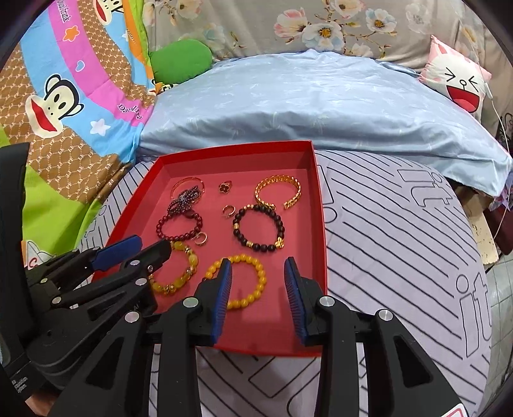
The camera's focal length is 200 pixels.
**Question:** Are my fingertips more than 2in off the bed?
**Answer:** Yes.

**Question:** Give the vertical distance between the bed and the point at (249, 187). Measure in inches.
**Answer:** Relative to the bed, the height of the point at (249, 187) is 0.0in.

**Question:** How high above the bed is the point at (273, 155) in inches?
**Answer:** The point at (273, 155) is 1.0in above the bed.

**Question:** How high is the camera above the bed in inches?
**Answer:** The lens's height over the bed is 7.3in.

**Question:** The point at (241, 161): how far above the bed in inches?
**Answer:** The point at (241, 161) is 0.8in above the bed.

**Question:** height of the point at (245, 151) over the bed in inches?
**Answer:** Relative to the bed, the height of the point at (245, 151) is 1.4in.

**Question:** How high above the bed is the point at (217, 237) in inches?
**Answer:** Relative to the bed, the height of the point at (217, 237) is 0.0in.

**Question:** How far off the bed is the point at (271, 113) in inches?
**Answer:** Relative to the bed, the height of the point at (271, 113) is 1.2in.

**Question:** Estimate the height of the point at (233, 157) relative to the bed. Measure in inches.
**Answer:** Relative to the bed, the height of the point at (233, 157) is 1.1in.

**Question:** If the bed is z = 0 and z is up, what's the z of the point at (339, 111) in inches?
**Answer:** Measured up from the bed, the point at (339, 111) is at 1.2in.

